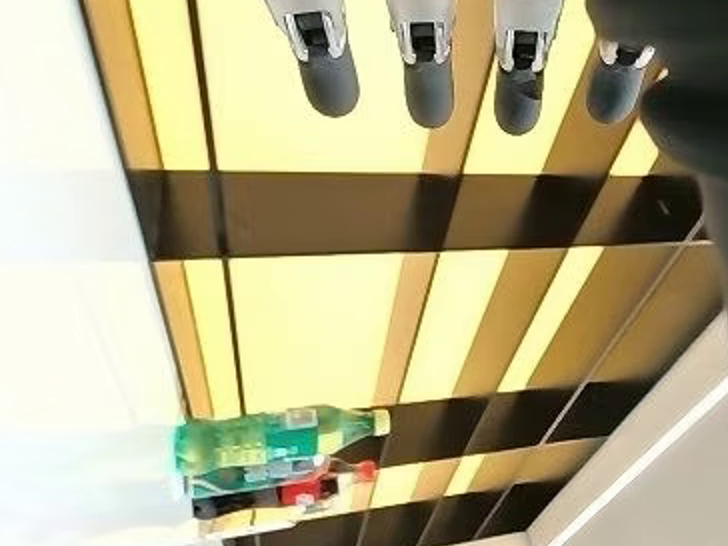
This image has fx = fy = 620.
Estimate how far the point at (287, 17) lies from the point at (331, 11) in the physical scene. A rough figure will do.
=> Roughly 10 mm in a straight line.
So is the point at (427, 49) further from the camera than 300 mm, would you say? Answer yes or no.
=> no
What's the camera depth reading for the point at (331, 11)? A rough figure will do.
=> It's about 148 mm away.
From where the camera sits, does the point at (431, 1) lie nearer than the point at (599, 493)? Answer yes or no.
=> yes
